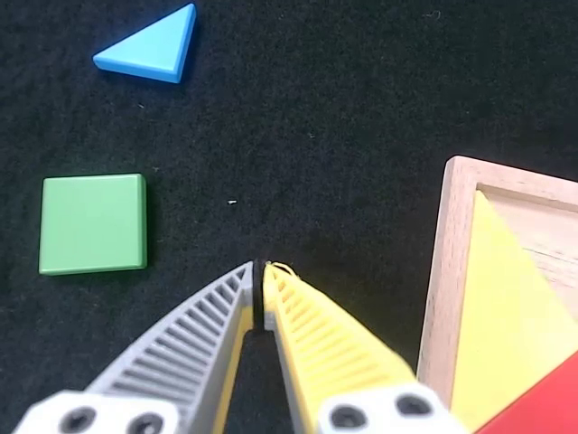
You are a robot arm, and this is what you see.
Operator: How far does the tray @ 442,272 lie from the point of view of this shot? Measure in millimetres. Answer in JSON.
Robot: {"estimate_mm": 161}
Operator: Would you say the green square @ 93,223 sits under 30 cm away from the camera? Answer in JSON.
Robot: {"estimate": true}
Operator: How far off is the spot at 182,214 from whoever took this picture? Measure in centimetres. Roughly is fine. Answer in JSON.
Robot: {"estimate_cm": 16}
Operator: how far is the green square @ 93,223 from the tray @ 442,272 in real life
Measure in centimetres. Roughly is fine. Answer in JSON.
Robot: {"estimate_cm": 13}
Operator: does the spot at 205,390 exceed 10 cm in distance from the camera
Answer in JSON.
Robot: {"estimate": false}
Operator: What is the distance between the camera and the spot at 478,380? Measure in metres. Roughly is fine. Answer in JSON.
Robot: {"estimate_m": 0.15}
